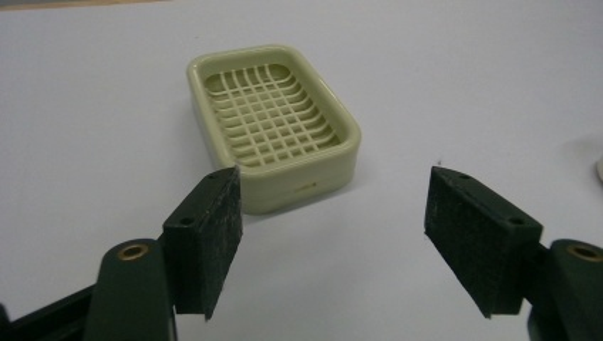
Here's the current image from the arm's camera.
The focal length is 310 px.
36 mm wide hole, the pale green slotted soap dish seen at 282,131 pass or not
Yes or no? No
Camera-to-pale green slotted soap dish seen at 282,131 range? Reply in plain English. 201 mm from the camera.
